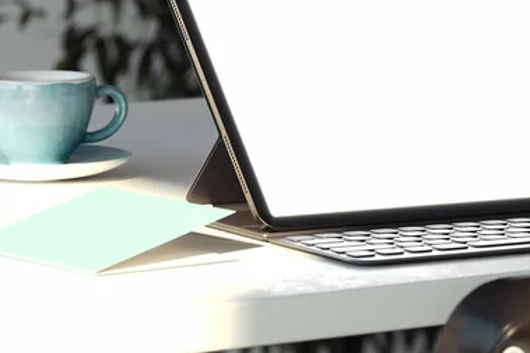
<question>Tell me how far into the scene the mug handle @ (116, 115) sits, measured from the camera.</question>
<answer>Roughly 1.69 m.</answer>
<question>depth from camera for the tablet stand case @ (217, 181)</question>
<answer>Roughly 1.47 m.</answer>
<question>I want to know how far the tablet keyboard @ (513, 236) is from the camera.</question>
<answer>Roughly 1.38 m.</answer>
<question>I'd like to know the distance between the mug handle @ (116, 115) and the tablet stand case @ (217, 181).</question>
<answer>Roughly 0.25 m.</answer>
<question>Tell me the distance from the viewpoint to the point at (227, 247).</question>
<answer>Roughly 1.37 m.</answer>
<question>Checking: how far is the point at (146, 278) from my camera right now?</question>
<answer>Roughly 1.29 m.</answer>
